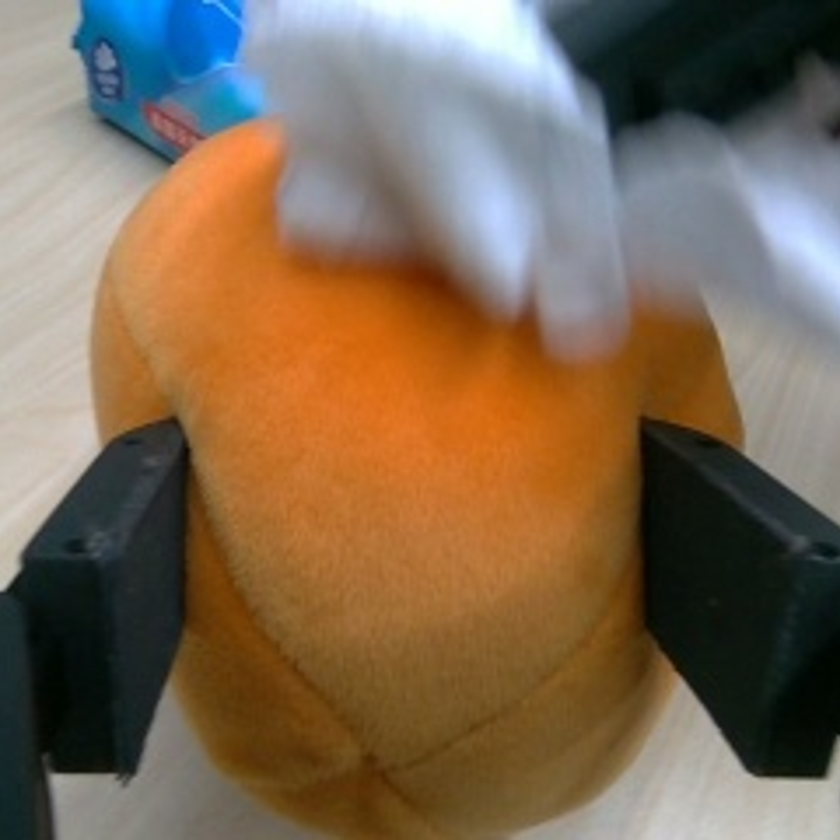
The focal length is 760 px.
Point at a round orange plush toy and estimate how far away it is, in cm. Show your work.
Location: (421, 677)
Opposite edges: (96, 388), (645, 634)
Size in pixels = √((645 - 96)² + (634 - 388)²) = 602 px
True size ≈ 7.6 cm
Distance = focal length · true size / size in pixels = 760 · 7.6 / 602 = 9.6 cm
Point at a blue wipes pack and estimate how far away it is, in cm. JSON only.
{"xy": [169, 85], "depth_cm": 31.0}
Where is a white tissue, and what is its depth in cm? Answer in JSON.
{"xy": [460, 166], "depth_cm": 8.0}
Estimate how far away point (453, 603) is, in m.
0.096
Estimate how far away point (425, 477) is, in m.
0.098
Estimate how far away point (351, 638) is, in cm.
9.6
